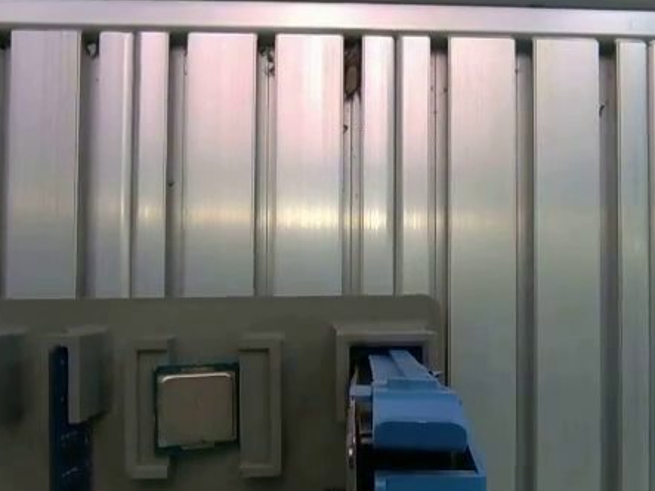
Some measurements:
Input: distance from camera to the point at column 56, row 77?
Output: about 27.9 cm
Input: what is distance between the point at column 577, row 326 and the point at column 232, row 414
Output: about 16.0 cm
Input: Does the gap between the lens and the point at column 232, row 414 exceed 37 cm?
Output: no
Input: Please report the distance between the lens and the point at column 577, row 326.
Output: about 26.2 cm
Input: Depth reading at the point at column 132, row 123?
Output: about 27.7 cm
